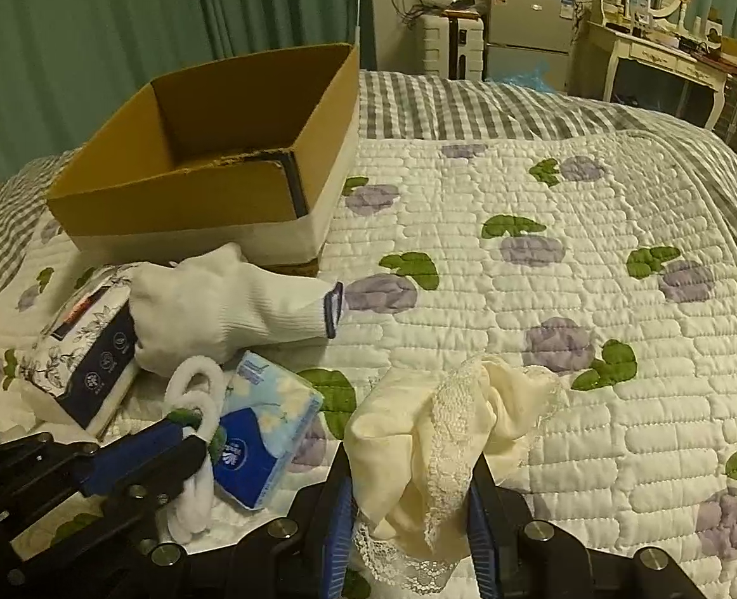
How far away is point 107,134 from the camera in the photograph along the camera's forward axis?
27.5 cm

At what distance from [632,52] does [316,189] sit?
1.940 meters

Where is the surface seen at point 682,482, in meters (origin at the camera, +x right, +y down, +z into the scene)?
(0.152, 0.084, 0.128)

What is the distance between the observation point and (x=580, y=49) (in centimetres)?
150.0

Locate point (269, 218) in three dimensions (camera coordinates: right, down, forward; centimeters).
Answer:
(-6.0, -5.0, 23.1)

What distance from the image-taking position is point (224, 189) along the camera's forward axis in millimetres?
211

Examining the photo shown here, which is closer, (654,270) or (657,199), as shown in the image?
(654,270)

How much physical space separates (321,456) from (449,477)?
0.118 meters

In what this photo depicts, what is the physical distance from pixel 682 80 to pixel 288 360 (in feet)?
8.452

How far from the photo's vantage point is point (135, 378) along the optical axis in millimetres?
218

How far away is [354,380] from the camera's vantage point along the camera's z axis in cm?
21.5

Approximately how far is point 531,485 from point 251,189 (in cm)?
21.4

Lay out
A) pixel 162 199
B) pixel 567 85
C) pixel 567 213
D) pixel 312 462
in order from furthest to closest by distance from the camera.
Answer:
pixel 567 85
pixel 567 213
pixel 162 199
pixel 312 462

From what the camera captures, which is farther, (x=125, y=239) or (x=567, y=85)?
(x=567, y=85)

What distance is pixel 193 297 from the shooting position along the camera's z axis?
202 mm

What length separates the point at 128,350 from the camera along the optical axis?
21.2cm

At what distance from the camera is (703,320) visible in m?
0.181

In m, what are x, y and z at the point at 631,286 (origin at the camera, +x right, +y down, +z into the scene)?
(0.175, -0.015, 0.221)

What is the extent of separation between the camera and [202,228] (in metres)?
0.234

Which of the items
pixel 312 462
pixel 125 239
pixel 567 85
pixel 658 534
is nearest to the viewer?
pixel 658 534

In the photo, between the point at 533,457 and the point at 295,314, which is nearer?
the point at 533,457

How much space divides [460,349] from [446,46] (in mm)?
1702

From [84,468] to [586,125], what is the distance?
51.3 centimetres
